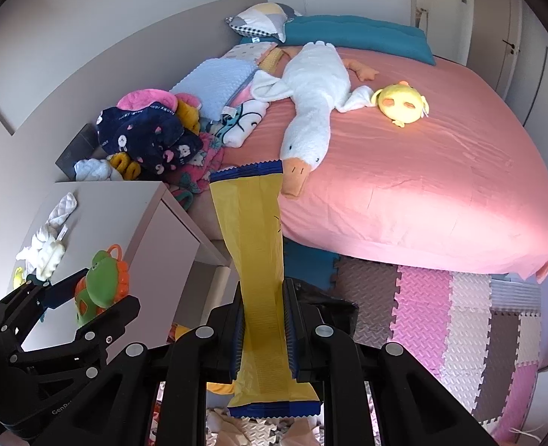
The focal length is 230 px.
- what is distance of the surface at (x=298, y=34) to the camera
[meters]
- 1.178 m.
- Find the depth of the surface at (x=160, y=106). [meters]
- 0.495 m.
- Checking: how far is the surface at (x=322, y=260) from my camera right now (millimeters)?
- 997 mm.
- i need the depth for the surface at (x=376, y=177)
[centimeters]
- 62.0 cm.
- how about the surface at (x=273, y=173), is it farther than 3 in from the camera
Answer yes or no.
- Yes.
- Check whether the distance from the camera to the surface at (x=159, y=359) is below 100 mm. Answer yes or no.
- Yes.
